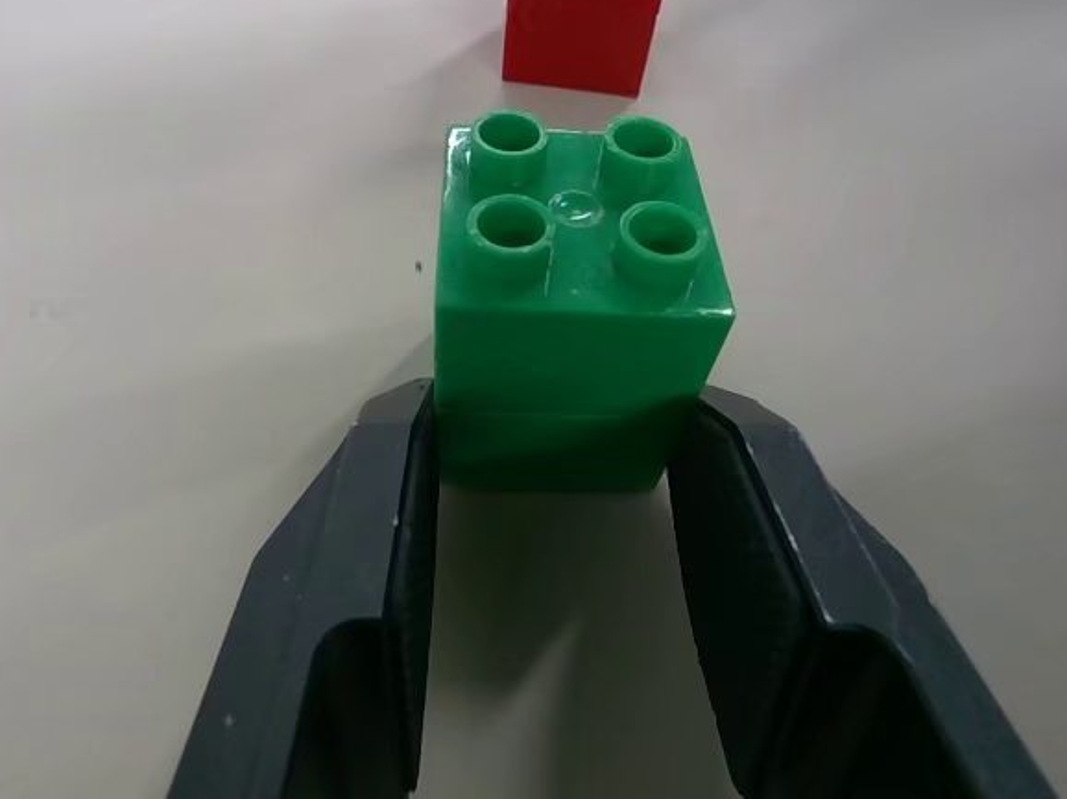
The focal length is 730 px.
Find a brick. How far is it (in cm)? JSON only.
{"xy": [576, 292], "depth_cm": 8.0}
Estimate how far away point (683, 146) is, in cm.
9.5
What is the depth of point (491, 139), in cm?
9.6
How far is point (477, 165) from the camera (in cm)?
9.1
